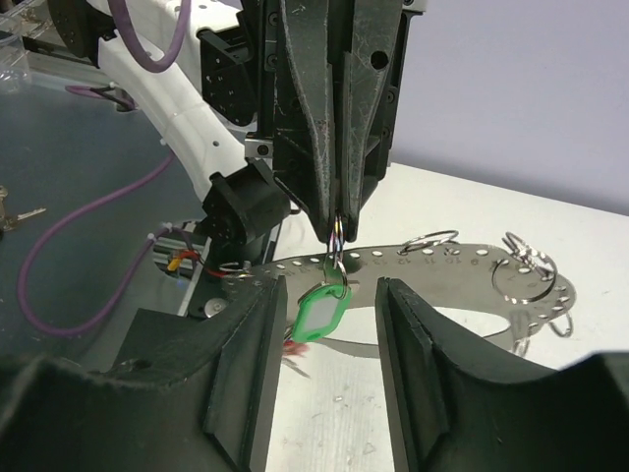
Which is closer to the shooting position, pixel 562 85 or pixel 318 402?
pixel 318 402

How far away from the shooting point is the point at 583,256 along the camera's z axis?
0.675 metres

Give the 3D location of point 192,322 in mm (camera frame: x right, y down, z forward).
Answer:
(-140, 99, 499)

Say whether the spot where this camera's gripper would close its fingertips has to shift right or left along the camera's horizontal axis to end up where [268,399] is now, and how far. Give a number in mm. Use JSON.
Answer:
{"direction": "left", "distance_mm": 18}

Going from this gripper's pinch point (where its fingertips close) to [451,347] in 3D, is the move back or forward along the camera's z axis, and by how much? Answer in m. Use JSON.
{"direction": "back", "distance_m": 0.067}

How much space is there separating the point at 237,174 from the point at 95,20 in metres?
0.203

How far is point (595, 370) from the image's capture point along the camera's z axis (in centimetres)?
3.3

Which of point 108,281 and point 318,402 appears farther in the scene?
point 108,281

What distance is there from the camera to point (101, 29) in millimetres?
438

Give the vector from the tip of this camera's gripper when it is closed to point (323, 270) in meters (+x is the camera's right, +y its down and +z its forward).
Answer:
(-0.002, -0.004, 0.019)

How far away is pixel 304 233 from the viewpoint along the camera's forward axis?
616mm

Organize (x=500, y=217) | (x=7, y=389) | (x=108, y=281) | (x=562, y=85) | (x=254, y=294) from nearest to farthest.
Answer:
1. (x=7, y=389)
2. (x=254, y=294)
3. (x=108, y=281)
4. (x=562, y=85)
5. (x=500, y=217)

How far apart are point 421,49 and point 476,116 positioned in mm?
148

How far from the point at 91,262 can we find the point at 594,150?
0.778 meters

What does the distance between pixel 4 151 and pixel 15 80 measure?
162 mm

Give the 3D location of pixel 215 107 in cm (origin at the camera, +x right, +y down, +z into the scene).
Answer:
(-8.0, -10.4, 35.0)

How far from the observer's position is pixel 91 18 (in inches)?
16.90

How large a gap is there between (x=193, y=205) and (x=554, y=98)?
565 mm

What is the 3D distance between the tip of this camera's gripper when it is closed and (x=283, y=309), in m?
0.018

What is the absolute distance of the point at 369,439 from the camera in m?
0.450

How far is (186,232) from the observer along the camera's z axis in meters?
0.570

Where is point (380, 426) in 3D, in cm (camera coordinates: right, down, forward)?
(7.3, 20.7, 45.9)

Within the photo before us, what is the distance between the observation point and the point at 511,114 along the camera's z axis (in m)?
0.663

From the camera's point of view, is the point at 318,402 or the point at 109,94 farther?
the point at 109,94

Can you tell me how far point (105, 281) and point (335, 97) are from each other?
0.439 meters

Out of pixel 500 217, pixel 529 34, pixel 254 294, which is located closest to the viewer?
pixel 254 294

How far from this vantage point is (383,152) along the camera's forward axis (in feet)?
0.741
